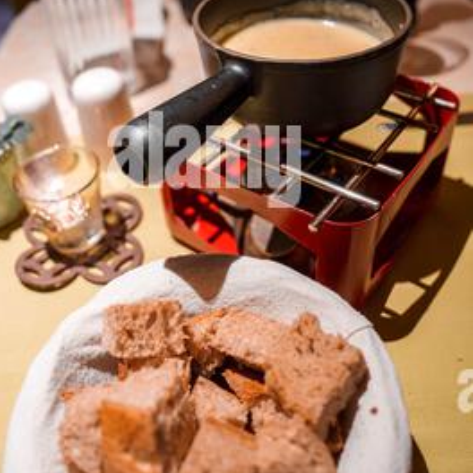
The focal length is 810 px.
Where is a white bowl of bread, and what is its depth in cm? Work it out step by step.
Pixel: (210, 427)
Endpoints: (9, 441), (404, 409)
Apparent size = √((404 − 9)² + (441 − 409)²) = 396 px
Physical size ≈ 23.1 cm
Distance = focal length × physical size ÷ apparent size = 810 × 23.1 ÷ 396 = 47.2 cm
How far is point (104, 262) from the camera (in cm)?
67.1
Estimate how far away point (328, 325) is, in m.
0.520
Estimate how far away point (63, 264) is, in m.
0.673
